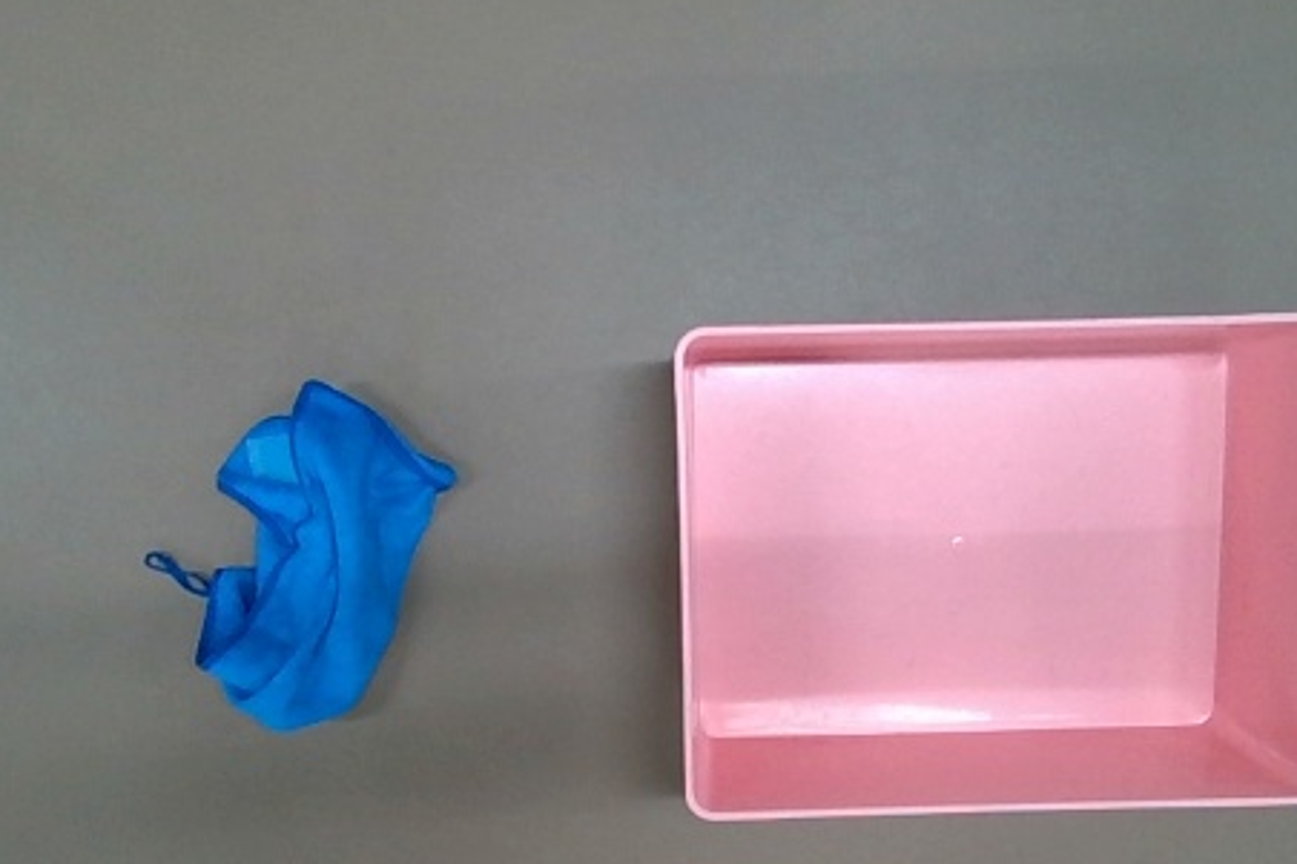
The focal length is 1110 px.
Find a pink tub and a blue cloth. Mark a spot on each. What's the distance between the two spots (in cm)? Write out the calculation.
Pink tub: pixel (1005, 564), depth: about 63.0 cm
Blue cloth: pixel (299, 627), depth: about 61.5 cm
Offset in the image plane: about 39.8 cm
Depth offset = 63.0 - 61.5 = 1.5 cm
Straight-line distance = sqrt(offset in the image plane^2 + depth offset^2) = sqrt(39.8^2 + 1.5^2) = 39.8 cm
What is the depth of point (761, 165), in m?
0.602
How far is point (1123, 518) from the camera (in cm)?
62.6
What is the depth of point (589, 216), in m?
0.608
